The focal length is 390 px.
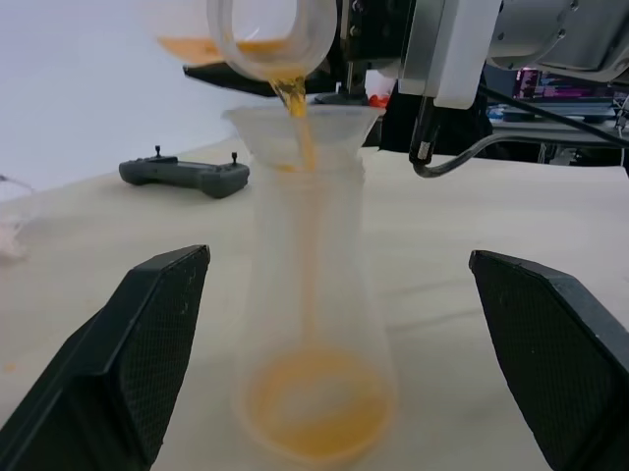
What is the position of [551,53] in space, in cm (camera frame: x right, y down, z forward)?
(12.7, -9.8, 20.3)

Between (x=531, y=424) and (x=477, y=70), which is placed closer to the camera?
(x=531, y=424)

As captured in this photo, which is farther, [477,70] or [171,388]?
[477,70]

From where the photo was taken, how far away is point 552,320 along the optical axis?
0.069 m

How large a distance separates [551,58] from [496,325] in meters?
0.186

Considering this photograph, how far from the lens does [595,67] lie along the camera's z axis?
0.673 feet

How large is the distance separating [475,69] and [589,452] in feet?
0.372

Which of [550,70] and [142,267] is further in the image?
[550,70]

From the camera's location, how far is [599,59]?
20.2cm

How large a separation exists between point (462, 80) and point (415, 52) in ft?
0.101

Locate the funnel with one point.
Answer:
(300, 132)

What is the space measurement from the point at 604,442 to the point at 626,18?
219mm

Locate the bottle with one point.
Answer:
[314,325]

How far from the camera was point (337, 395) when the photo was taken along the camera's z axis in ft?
0.690

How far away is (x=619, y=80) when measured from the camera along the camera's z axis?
0.219m

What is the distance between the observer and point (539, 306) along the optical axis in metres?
0.073

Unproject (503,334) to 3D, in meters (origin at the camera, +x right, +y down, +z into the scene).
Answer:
(0.042, 0.022, 0.085)

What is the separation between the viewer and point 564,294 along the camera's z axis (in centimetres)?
6.9

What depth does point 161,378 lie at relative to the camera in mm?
69
